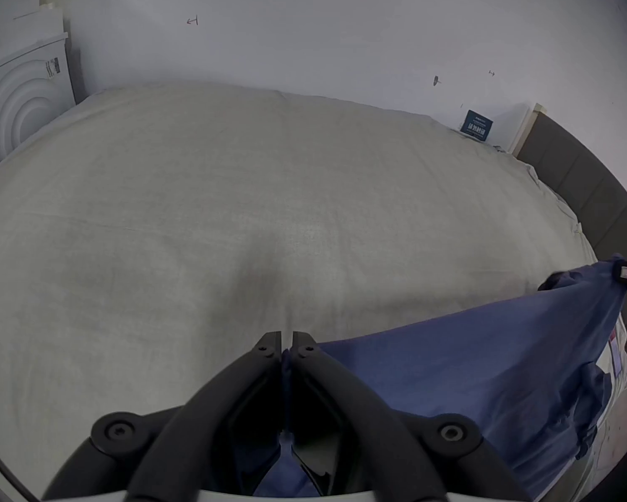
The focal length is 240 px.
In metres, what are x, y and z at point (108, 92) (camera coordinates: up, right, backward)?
(0.601, -0.779, -0.534)

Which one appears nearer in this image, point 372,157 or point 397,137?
point 372,157

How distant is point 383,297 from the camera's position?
0.857 ft

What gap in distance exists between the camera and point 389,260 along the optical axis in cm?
29.6

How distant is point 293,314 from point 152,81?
1.09m

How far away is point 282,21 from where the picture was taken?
22.43 inches

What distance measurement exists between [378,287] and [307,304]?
0.09m

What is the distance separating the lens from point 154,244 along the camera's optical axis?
0.768ft

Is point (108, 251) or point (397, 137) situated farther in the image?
point (397, 137)

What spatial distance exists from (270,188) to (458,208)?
1.178 ft

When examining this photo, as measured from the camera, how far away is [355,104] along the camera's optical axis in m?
0.75

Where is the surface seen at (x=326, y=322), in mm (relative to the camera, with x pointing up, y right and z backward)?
(-71, 13, -231)

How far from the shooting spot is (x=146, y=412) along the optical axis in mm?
138

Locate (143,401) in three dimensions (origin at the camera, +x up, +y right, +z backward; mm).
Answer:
(-135, -140, -143)

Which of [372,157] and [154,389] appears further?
[372,157]

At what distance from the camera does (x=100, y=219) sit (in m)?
0.23

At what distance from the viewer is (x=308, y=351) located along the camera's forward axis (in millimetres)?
94

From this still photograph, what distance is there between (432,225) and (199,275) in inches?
13.64

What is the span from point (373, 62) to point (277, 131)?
611 mm

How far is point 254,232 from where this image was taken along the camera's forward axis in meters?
0.28

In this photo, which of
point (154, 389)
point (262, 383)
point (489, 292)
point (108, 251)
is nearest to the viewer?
point (262, 383)

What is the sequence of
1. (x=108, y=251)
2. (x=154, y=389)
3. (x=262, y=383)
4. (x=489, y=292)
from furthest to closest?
(x=489, y=292)
(x=108, y=251)
(x=154, y=389)
(x=262, y=383)

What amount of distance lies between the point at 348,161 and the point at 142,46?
39.22 inches
